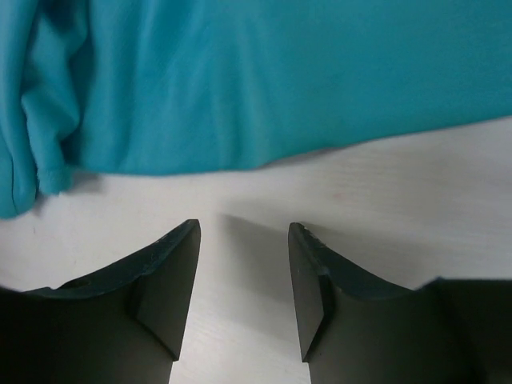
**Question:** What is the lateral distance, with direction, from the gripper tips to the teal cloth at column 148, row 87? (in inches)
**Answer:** 2.0 in left

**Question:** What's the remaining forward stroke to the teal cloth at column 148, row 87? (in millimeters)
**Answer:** 67 mm

